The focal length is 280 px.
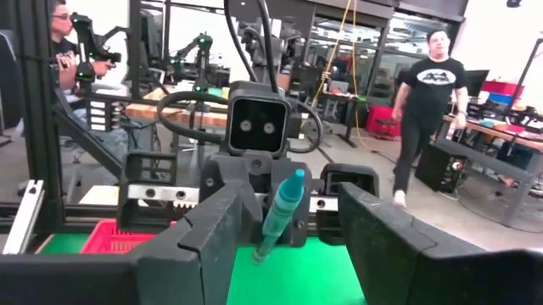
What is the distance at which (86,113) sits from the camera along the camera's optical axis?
153.8 cm

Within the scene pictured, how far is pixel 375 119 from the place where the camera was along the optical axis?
5.085m

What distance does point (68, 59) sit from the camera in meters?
1.488

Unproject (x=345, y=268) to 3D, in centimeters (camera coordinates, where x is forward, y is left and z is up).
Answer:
(51.8, -14.4, -22.3)

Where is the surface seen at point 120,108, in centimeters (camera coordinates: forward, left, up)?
(155.7, 84.6, 23.8)

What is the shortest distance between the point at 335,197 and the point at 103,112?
1.649m

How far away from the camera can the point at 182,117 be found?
142.8cm

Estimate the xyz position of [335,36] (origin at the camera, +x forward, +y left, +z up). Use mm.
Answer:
(4516, -1091, 1860)

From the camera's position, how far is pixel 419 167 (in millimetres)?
3482

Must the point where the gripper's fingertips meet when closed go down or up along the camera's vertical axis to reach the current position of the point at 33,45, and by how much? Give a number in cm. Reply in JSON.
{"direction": "up", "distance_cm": 16.9}

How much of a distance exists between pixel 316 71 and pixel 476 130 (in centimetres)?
211.7

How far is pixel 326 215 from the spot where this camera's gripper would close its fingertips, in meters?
0.113

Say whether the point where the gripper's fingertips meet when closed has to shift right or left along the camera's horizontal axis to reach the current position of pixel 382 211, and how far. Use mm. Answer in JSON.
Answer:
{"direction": "right", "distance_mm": 23}

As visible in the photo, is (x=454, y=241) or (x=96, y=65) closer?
(x=454, y=241)

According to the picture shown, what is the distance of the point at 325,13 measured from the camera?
14.220ft

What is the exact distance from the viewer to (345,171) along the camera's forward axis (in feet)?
0.676

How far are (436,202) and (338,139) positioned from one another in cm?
207.7

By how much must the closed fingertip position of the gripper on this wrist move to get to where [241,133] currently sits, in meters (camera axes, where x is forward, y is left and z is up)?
(0.106, 0.032, 0.031)

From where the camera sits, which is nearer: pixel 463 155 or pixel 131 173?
pixel 131 173

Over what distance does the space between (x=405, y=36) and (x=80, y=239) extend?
559.6 centimetres

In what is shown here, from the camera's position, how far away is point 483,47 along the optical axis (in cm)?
436.0

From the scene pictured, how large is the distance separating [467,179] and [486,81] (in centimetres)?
133.0

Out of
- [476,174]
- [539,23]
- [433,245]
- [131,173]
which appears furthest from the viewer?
[539,23]

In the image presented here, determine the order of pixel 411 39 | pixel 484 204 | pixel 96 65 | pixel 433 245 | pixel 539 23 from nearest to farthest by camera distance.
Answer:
pixel 433 245
pixel 96 65
pixel 484 204
pixel 539 23
pixel 411 39

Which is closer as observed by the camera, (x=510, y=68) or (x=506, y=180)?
(x=506, y=180)

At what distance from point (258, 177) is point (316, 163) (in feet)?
11.166

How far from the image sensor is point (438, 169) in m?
3.194
